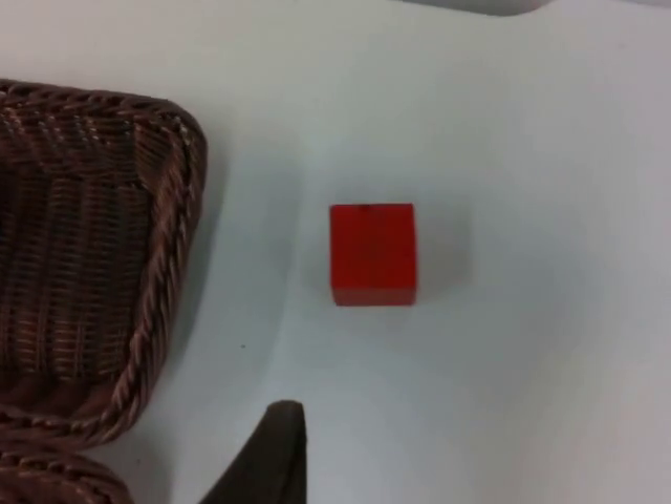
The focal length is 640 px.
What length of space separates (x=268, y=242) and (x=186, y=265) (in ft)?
0.257

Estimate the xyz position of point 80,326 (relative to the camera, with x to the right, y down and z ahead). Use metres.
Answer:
(-0.153, 0.034, 0.388)

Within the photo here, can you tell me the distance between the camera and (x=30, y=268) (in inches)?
15.74

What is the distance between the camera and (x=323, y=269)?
405 millimetres

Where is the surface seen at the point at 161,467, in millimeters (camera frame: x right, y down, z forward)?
(-100, 115, 375)

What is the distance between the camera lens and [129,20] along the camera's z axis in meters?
0.469

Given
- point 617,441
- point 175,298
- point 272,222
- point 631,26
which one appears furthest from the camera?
point 631,26

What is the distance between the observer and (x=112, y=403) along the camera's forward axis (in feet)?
1.057

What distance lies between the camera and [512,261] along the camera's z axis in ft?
1.310

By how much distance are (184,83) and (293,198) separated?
0.119 meters

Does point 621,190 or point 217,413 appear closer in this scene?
point 217,413

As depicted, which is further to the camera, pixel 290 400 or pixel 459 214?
pixel 459 214

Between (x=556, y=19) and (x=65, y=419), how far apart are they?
1.319 ft

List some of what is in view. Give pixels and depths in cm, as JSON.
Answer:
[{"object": "red cube", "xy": [372, 253], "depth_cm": 35.5}]

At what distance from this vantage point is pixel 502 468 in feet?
1.192

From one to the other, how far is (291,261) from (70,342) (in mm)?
141

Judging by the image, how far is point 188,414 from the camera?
0.383 metres

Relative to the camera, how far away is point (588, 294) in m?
0.390
